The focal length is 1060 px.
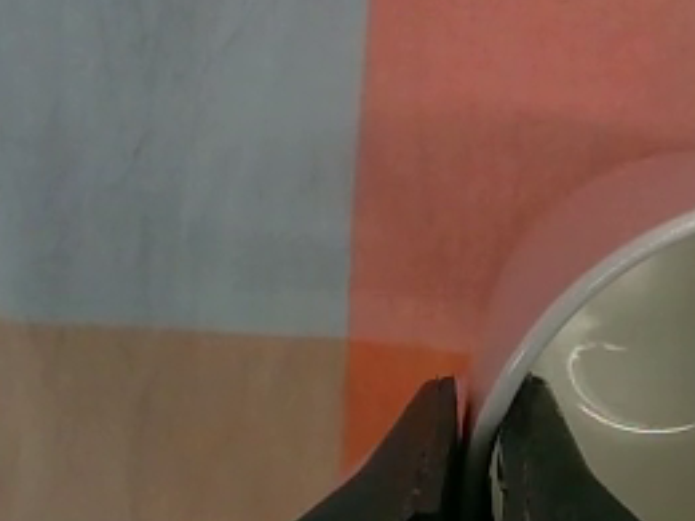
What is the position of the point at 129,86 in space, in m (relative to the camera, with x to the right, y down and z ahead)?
(-0.047, -0.038, 0.244)

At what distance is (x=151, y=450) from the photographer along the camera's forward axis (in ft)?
0.85

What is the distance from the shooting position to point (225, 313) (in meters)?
0.25

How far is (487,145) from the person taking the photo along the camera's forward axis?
238 millimetres

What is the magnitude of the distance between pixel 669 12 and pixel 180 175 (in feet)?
0.38

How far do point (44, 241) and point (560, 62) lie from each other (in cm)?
12.3

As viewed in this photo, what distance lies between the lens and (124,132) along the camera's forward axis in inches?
9.68

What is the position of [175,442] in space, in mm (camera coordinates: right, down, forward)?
(-39, 43, 257)

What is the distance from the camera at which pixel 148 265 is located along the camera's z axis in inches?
9.87

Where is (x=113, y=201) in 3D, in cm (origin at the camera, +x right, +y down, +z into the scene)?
(-5.1, -1.3, 24.9)

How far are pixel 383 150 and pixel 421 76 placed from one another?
19 millimetres

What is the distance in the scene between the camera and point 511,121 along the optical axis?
0.775 feet

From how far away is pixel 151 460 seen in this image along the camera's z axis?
0.26 m

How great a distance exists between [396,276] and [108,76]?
77 millimetres

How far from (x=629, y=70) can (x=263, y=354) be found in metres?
0.11

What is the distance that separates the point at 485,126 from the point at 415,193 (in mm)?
22

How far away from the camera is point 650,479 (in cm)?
20.7

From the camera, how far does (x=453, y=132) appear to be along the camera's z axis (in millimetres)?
238
